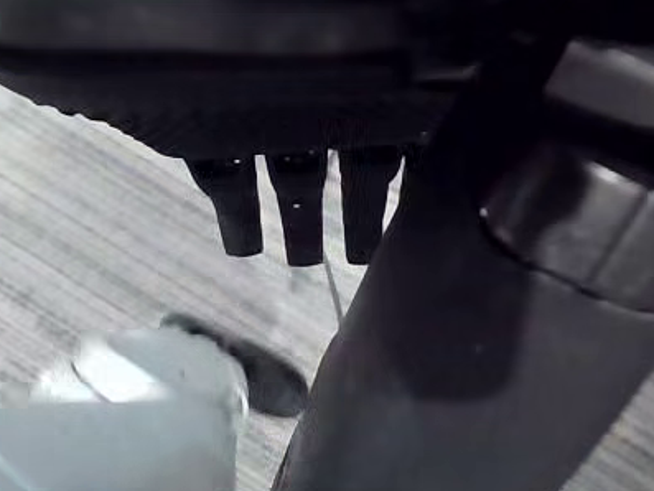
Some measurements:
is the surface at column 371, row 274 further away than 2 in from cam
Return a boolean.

true

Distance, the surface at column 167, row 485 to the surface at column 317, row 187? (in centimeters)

11.7 cm

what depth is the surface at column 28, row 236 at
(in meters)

0.653 m

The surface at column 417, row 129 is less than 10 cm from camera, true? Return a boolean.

true

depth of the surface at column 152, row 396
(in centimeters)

22.2 cm

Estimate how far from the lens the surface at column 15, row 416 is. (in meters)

0.155 m

